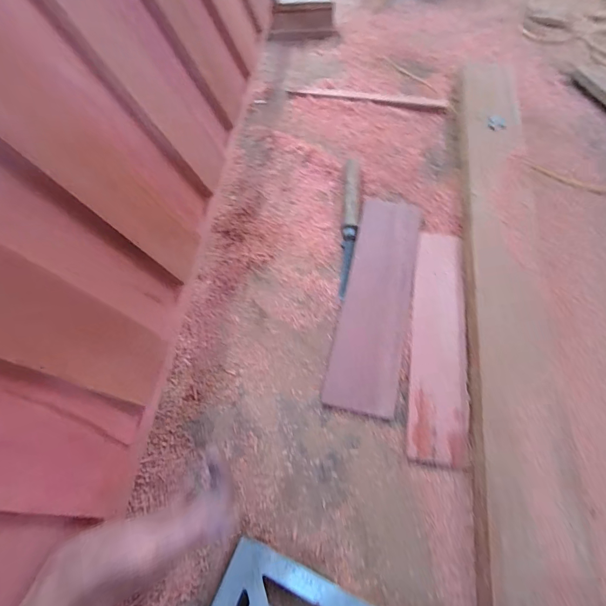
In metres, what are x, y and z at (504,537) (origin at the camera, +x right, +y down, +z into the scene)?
(0.208, 0.242, 0.367)

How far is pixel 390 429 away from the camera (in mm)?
457

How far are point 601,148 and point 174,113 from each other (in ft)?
2.54

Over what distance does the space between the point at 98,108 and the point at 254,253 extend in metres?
0.29

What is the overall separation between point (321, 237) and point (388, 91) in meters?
0.42

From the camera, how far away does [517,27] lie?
897 millimetres

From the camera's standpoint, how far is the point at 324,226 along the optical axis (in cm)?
61.5

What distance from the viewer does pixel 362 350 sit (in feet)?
1.65

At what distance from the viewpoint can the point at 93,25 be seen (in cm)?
33.9

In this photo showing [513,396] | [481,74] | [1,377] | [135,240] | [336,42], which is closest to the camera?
[1,377]

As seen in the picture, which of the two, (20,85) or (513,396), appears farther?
(513,396)

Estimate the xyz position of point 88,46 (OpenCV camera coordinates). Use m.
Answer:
(-0.202, -0.241, 0.334)

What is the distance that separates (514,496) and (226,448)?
33.4cm

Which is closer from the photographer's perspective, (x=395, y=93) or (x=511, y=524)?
(x=511, y=524)

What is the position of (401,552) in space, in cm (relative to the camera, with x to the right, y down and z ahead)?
(11.0, 27.9, 39.7)

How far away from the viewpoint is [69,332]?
0.956 feet

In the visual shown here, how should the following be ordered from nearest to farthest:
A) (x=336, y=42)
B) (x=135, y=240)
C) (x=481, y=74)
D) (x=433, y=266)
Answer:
(x=135, y=240) < (x=433, y=266) < (x=481, y=74) < (x=336, y=42)

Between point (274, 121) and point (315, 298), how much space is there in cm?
44.6

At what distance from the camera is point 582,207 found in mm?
622

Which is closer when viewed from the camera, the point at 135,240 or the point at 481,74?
the point at 135,240

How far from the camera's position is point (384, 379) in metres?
0.48

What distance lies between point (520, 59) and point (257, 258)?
80.7cm

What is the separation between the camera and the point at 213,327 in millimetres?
530
